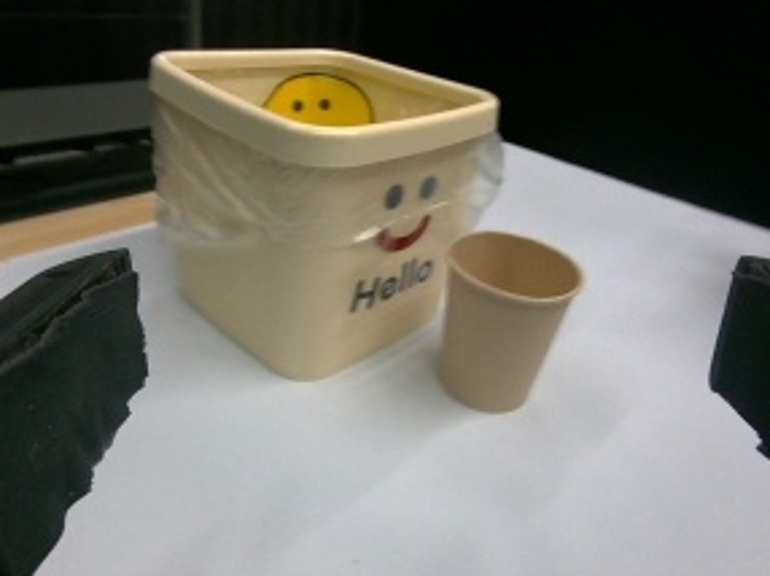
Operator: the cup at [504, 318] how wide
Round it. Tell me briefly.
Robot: It measures about 6cm.
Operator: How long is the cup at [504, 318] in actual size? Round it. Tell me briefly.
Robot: It's 10cm long.
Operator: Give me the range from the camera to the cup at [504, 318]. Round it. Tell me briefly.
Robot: About 28cm from the camera.
